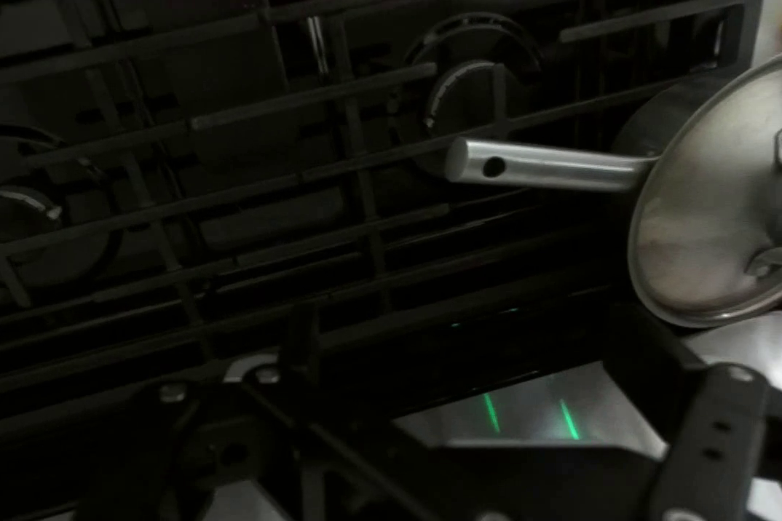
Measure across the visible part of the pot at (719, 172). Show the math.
True size ≈ 15.9 cm
Edges: (635, 114), (692, 327)
Size in the image = √((692 − 635)² + (327 − 114)²) = 220 px
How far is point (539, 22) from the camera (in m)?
0.38
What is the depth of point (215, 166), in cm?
36.6
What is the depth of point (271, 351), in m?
0.43
